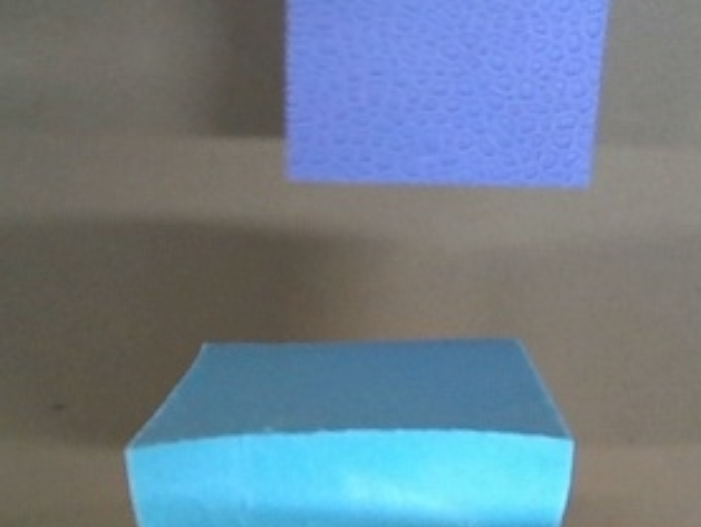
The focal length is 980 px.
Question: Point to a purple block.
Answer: (452, 23)

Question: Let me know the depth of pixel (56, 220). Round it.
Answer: 26 cm

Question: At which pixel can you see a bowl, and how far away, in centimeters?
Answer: There isn't a bowl in this view.

